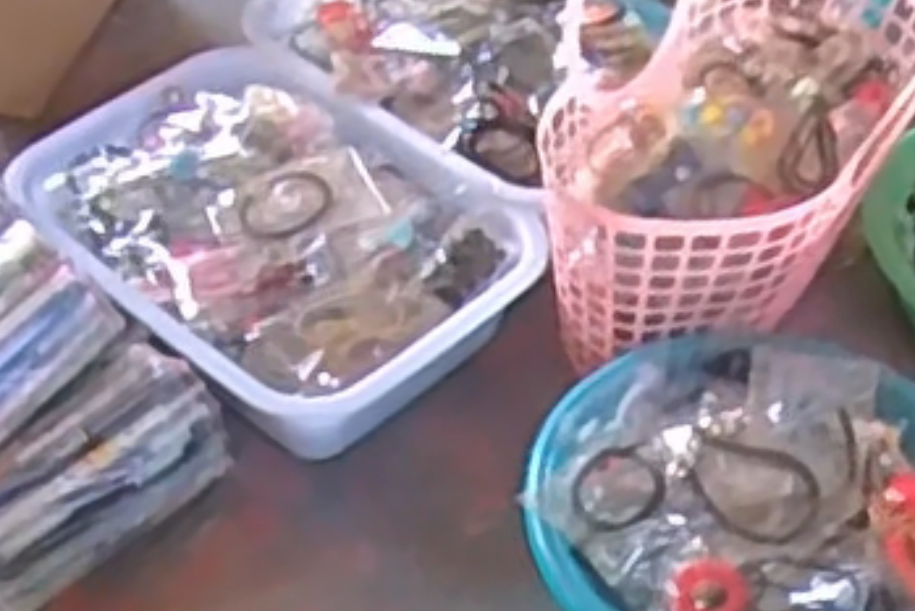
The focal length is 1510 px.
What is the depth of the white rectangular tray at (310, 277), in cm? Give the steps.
Opposite edges: (125, 92), (451, 373)
Actual size: about 25.3 cm
Apparent size = sqrt((451 - 125)^2 + (373 - 92)^2) = 430 px
Distance from the camera = focal length * actual size / apparent size = 1510 * 25.3 / 430 = 88.8 cm
